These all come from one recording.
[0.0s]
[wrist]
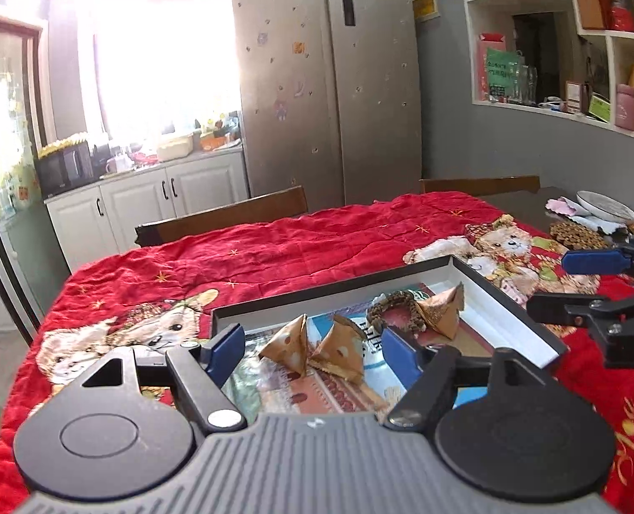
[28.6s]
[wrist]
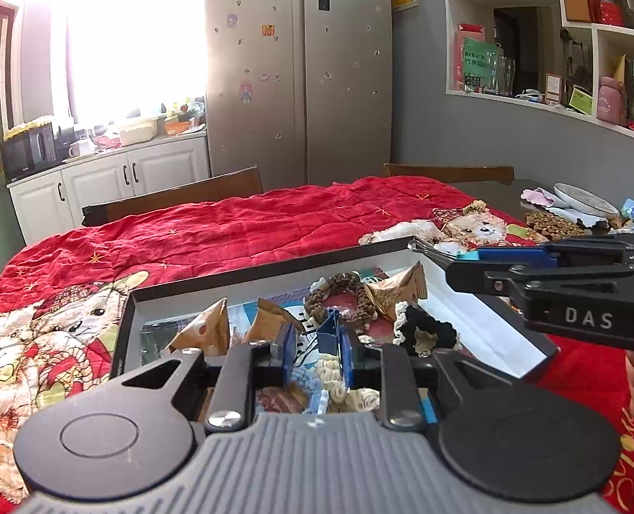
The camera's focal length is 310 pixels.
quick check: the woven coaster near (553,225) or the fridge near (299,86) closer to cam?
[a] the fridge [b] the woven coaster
b

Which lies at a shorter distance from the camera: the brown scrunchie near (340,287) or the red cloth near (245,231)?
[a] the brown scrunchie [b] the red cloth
a

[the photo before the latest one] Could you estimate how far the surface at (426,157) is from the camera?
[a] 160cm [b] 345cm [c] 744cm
a

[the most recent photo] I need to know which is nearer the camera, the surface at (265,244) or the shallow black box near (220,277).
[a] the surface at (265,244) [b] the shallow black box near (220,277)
b

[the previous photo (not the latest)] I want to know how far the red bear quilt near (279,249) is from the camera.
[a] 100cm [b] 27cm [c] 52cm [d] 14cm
c

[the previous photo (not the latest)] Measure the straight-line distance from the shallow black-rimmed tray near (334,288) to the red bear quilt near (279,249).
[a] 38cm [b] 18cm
b

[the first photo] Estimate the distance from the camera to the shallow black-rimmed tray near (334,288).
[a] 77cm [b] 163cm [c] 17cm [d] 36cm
d

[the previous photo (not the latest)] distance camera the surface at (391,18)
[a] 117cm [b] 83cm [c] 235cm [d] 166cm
a

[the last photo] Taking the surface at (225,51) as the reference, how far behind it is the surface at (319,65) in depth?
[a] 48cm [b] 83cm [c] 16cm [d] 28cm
c

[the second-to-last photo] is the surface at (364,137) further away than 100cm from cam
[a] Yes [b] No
a

